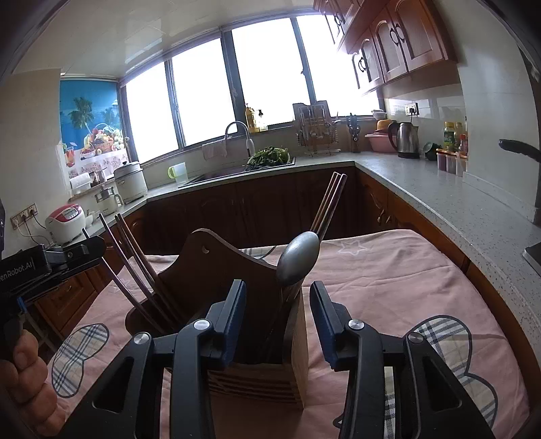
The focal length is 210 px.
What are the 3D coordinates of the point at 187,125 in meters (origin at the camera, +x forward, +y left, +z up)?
(1.770, 0.878, 1.067)

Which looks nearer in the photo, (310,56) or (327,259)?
(327,259)

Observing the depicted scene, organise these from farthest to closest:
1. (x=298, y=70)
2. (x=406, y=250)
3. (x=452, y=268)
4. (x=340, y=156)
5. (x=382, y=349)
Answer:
(x=298, y=70), (x=340, y=156), (x=406, y=250), (x=452, y=268), (x=382, y=349)

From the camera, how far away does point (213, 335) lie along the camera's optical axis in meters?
0.07

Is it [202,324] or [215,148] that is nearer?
[202,324]

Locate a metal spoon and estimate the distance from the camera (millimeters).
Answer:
[298,258], 113 millimeters

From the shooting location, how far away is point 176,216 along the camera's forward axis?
134.8cm

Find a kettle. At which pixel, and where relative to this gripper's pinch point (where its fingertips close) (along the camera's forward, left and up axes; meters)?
(406, 140), offset (0.845, -0.780, 0.579)

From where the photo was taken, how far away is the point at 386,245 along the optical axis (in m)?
0.39

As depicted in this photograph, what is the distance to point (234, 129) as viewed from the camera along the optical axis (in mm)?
1619

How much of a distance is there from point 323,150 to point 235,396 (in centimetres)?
152.9

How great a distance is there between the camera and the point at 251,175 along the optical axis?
1.17m

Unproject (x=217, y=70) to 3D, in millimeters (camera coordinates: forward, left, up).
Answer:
(1494, 546, 1539)

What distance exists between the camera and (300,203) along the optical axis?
1226 mm

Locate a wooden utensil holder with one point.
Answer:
[271,341]

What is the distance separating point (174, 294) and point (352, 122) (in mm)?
1548

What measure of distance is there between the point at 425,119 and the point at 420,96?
0.546 feet

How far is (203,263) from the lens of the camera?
0.529ft

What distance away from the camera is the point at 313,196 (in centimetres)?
119.0

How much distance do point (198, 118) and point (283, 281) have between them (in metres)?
2.12
